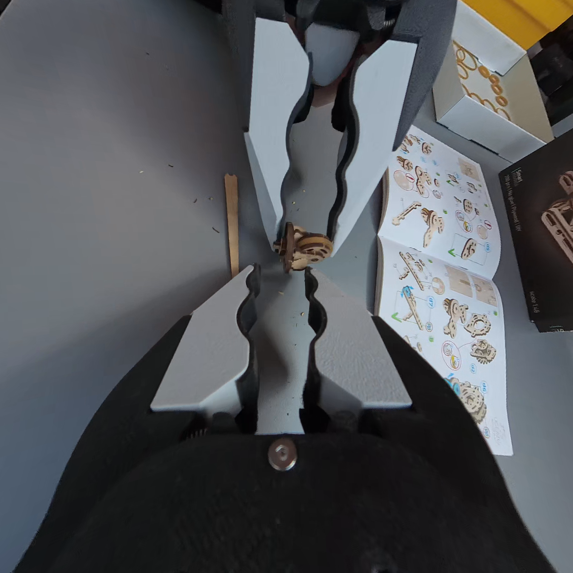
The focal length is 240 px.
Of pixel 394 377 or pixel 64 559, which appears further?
pixel 394 377

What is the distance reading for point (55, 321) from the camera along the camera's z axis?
115 mm

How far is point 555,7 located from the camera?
0.334m

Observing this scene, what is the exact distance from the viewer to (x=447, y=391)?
0.218 feet

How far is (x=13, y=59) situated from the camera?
0.448 feet

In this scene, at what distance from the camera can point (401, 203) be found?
0.685 feet

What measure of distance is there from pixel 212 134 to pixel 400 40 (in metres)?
0.123

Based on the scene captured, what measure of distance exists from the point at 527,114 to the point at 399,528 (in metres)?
0.526

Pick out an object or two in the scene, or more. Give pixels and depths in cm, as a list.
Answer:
- open instruction booklet [434,279]: 20.6 cm
- black box [542,232]: 25.3 cm
- flat wooden stick [232,223]: 15.7 cm

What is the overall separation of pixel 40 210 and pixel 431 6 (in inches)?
7.97

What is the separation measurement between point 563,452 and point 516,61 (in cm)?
52.6

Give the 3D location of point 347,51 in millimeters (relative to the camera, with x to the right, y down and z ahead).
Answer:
(31, -119, 122)

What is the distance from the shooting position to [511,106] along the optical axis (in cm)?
36.3

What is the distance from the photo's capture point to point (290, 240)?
133 mm

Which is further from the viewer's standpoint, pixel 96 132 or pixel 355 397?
pixel 96 132

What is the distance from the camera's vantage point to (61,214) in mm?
127

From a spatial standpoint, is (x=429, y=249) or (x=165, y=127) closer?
(x=165, y=127)

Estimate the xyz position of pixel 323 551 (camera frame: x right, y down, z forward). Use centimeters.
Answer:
(0.6, 4.3, 3.9)
